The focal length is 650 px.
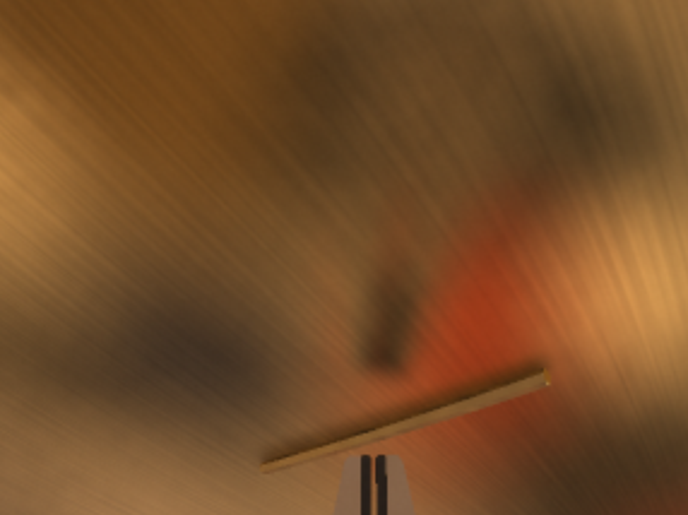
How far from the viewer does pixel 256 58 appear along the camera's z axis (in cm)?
6.8

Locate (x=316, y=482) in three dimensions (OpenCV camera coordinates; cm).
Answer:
(-0.7, 5.8, 16.0)

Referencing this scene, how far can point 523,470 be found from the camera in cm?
14.1

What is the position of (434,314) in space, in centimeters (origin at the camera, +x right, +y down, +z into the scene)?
(1.4, 0.9, 9.9)

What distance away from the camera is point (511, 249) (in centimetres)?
8.6

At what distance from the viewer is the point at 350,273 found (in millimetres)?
94

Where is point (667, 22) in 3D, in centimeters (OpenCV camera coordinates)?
(3.2, -2.4, 5.7)

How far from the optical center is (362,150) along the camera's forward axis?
76 millimetres

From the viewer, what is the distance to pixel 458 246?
3.41 inches

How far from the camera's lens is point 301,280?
96 mm

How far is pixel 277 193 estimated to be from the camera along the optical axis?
0.273 ft

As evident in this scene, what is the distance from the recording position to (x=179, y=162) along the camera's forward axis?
0.08 meters
